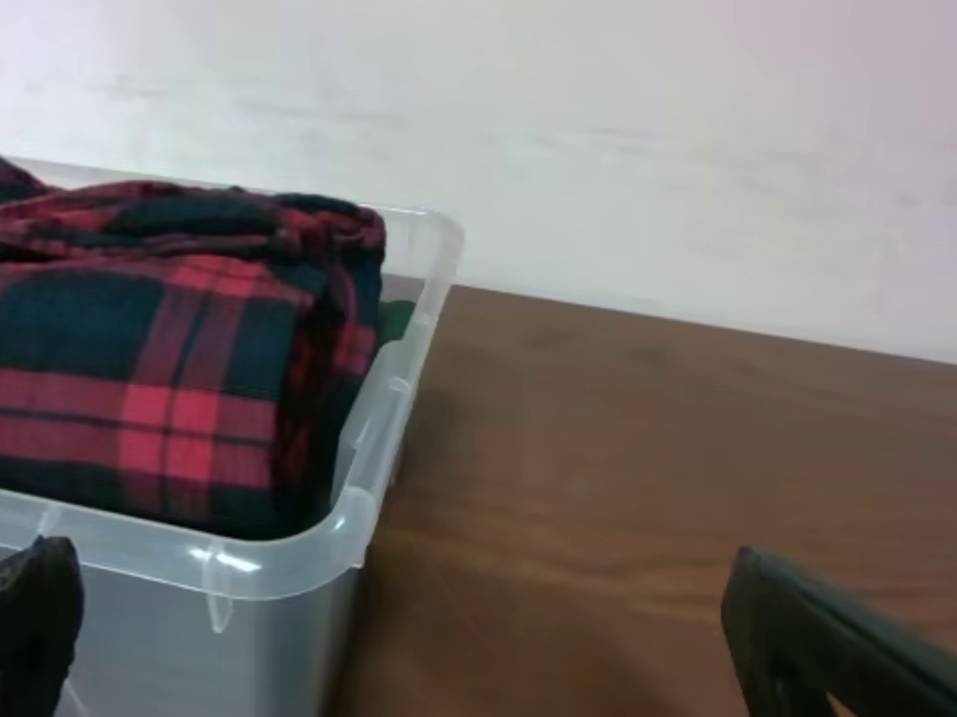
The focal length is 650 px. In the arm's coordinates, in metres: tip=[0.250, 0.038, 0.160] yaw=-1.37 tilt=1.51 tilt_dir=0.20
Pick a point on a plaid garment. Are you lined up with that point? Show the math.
Plaid garment: at (91, 347)
Going straight down, the gripper lands: below the image
Offset right in the image ≈ -0.100 m
Offset up in the image ≈ 0.115 m
Image right, in the arm's axes = (cos(yaw), sin(yaw)) = (cos(-1.37), sin(-1.37)) = (0.199, -0.980)
Image up, in the arm's axes = (-sin(yaw), cos(yaw)) = (0.980, 0.199)
Move = offset right * image right + offset up * image up = -0.100 * (0.199, -0.980) + 0.115 * (0.980, 0.199) = (0.093, 0.121) m
Goal = tip + move = (0.250, 0.038) + (0.093, 0.121) = (0.343, 0.159) m
Length of the move = sqrt(0.093^2 + 0.121^2) = 0.153 m
Lined up (within 0.02 m)? 0.153 >= 0.02, so no
